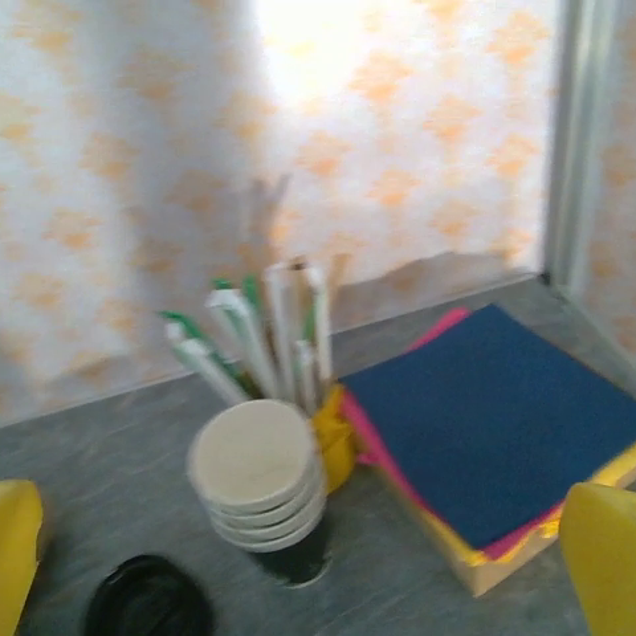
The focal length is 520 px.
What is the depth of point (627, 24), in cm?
47.2
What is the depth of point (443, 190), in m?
0.611
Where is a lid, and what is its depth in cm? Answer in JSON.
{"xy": [151, 594], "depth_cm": 41.3}
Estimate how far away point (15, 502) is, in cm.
8.5
